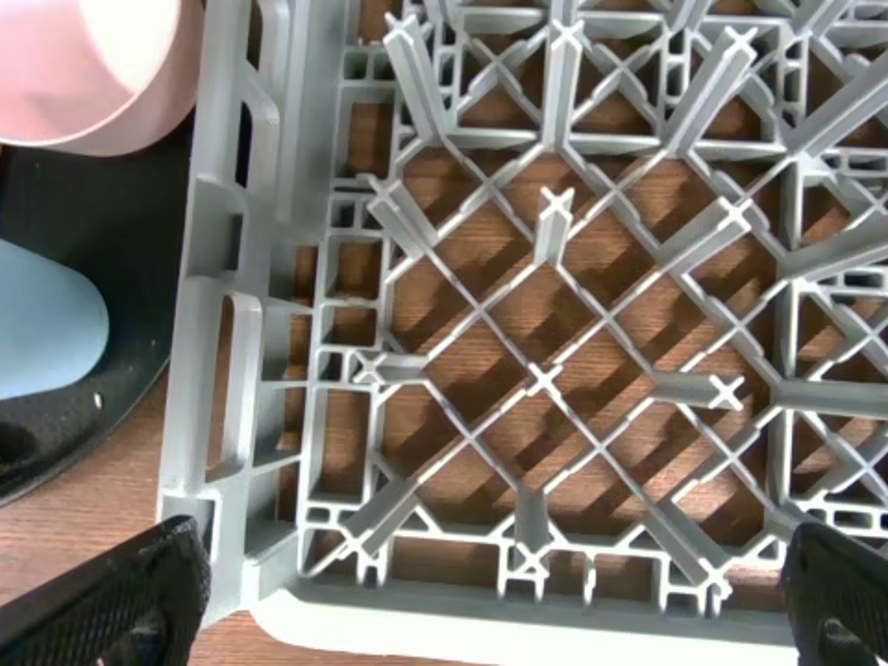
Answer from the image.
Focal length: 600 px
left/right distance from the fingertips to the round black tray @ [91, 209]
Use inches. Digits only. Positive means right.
-7.6

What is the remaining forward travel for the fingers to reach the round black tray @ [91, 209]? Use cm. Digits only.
21.3

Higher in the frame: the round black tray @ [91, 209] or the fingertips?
the round black tray @ [91, 209]

